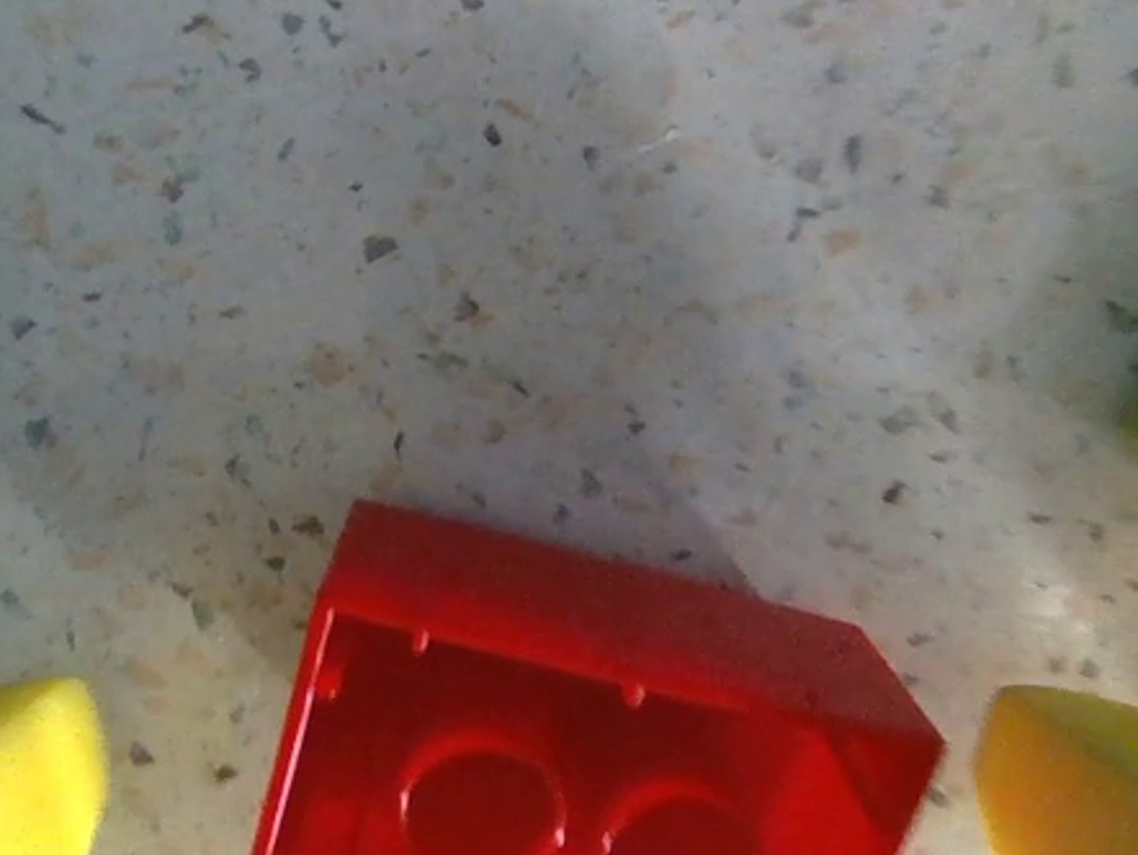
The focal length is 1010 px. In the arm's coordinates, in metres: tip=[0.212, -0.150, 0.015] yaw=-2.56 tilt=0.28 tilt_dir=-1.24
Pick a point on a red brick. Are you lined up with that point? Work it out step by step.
Red brick: at (575, 781)
Spot straight below the gripper: (536, 735)
Gap right in the picture ≈ 0.003 m
Gap up in the picture ≈ 0.004 m
Picture right, in the arm's axes = (cos(yaw), sin(yaw)) = (cos(-2.56), sin(-2.56)) = (-0.836, -0.549)
Picture up, in the arm's axes = (-sin(yaw), cos(yaw)) = (0.549, -0.836)
Move = gap right × picture right + gap up × picture up = 0.003 × (-0.836, -0.549) + 0.004 × (0.549, -0.836) = (0.000, -0.005) m
New position = tip + move = (0.212, -0.150) + (0.000, -0.005) = (0.212, -0.155) m
Length of the move = √(0.000² + (-0.005)²) = 0.005 m
Lined up (within 0.02 m)? 0.005 < 0.02, so yes
